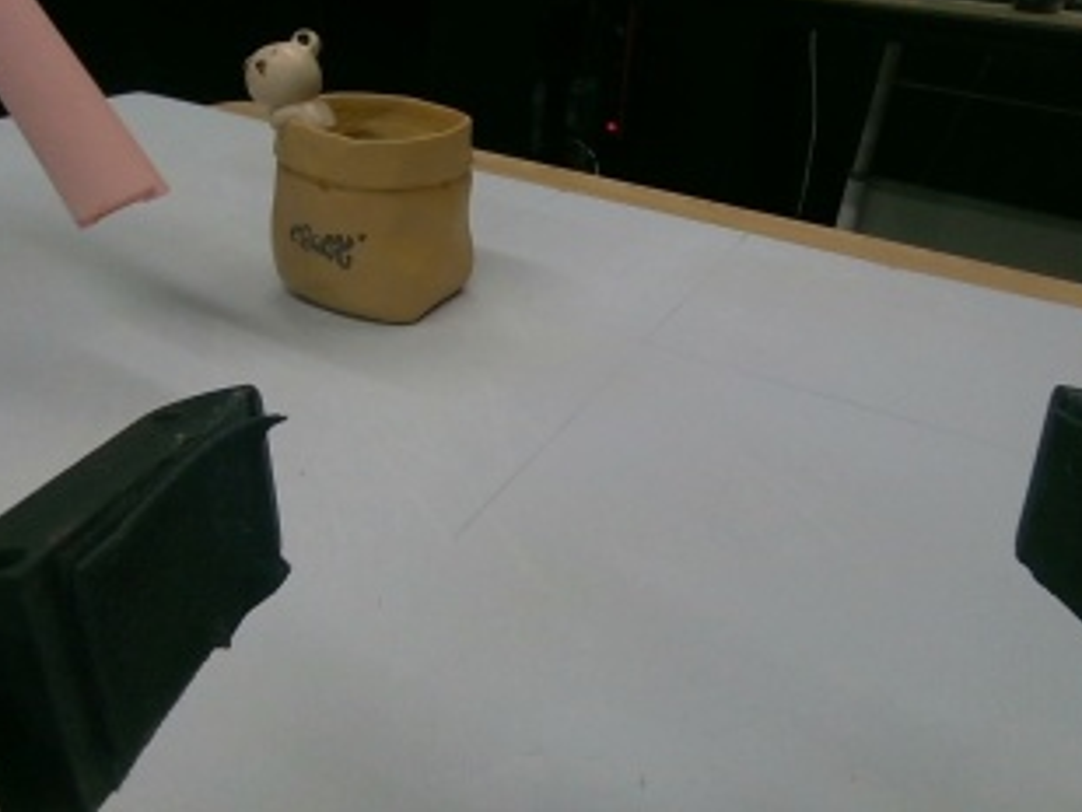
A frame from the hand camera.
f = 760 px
Say someone nudges the small tan pouch-shaped holder near [369, 211] straight toward the middle of the picture. Would it slide left or right?
Answer:
Right.
A vertical line starts at the photo's centre and slides sideways. To reach a side edge without ever crossing the small tan pouch-shaped holder near [369, 211], which way should it slide, left or right?
Answer:
Right.
